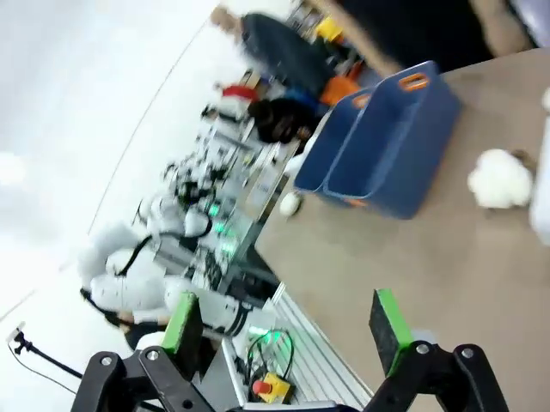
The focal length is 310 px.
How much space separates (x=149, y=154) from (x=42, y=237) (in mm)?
2234

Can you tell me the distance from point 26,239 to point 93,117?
2190 mm

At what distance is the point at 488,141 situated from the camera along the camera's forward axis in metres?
0.389

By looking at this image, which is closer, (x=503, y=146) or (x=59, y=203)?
(x=503, y=146)

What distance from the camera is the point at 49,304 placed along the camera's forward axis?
9.143 feet

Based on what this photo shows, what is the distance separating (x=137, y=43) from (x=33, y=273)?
3613mm

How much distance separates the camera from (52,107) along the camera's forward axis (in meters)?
3.687

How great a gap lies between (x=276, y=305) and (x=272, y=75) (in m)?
1.600

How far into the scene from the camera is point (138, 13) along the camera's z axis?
379.4 centimetres

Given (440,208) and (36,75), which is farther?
(36,75)

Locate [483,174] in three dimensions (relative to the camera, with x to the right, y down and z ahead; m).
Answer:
(0.267, -0.048, 0.337)

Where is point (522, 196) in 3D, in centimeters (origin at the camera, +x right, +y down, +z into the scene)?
(28.2, -1.8, 27.6)

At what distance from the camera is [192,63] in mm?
4384

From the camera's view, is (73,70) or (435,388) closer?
(435,388)

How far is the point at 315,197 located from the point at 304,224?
86 millimetres

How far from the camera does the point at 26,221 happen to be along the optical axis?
3803 millimetres

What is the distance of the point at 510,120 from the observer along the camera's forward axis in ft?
1.172

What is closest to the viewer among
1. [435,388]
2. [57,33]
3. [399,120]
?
[435,388]

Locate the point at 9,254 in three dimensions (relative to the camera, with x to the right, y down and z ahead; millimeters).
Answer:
(-3771, 606, 3239)

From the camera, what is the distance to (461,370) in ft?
0.257

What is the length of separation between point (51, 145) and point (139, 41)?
2.076 metres

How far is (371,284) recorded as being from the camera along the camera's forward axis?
0.503m

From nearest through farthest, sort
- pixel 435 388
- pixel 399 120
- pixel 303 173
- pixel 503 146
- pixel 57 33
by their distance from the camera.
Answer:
pixel 435 388 → pixel 503 146 → pixel 399 120 → pixel 303 173 → pixel 57 33
